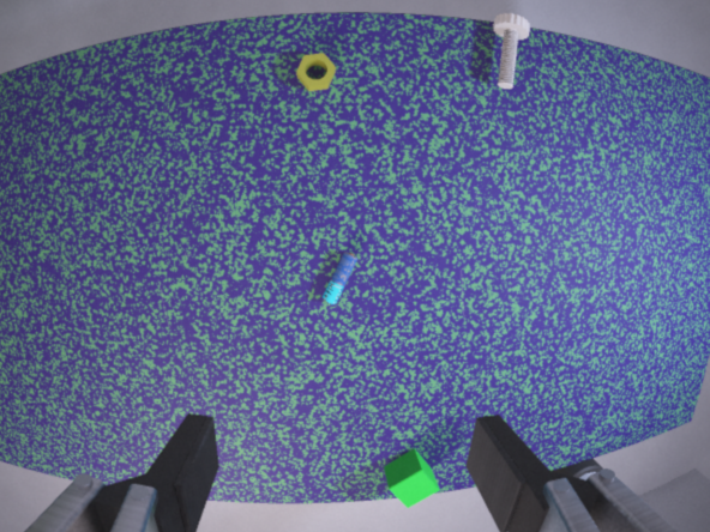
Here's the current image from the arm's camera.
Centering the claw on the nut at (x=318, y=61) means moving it 0.010 m left and 0.208 m up.
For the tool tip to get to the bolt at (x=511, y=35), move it 0.185 m right, 0.249 m up and 0.254 m forward.
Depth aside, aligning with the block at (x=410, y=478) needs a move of 0.089 m right and 0.219 m down.
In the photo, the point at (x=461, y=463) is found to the right of the gripper.
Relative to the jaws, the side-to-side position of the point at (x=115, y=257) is 0.226 m left.
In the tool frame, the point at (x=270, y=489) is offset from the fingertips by 0.071 m left, 0.269 m down and 0.279 m forward.
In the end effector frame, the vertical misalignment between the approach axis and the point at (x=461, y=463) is 0.239 m down.
